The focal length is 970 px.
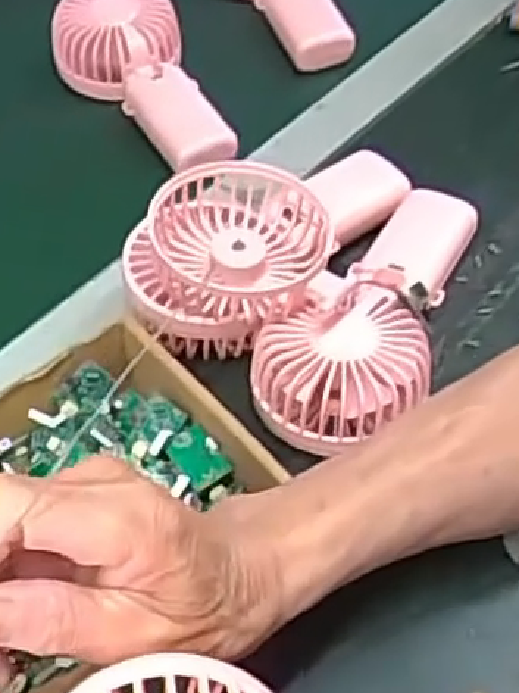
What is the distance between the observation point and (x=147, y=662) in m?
0.281

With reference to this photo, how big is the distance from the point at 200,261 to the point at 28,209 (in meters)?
0.216

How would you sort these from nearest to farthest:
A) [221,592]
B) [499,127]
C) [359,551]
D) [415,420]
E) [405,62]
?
[221,592]
[359,551]
[415,420]
[499,127]
[405,62]

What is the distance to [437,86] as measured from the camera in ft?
2.139

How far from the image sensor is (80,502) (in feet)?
0.903

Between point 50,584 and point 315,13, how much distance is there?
1.741ft

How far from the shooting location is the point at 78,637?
281mm

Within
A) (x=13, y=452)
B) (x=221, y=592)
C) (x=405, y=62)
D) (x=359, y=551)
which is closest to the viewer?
(x=221, y=592)

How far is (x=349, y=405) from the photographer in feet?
1.509

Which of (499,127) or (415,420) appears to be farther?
(499,127)

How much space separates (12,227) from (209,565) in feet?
1.342

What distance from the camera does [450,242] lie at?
541 mm

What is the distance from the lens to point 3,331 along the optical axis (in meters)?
0.700

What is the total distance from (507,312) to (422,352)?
3.37 inches

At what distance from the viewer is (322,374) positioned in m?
0.463

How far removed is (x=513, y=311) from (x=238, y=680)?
0.314 m

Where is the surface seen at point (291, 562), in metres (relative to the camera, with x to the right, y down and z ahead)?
(0.012, 0.077, 0.342)

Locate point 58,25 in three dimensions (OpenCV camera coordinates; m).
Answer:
(-0.134, -0.212, 0.660)

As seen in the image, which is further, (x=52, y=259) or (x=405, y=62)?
(x=405, y=62)

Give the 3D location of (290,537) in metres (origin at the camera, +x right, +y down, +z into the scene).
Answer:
(0.011, 0.070, 0.348)

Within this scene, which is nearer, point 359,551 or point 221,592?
point 221,592

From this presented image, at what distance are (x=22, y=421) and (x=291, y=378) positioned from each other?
130 millimetres

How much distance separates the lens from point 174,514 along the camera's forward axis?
29.8 centimetres
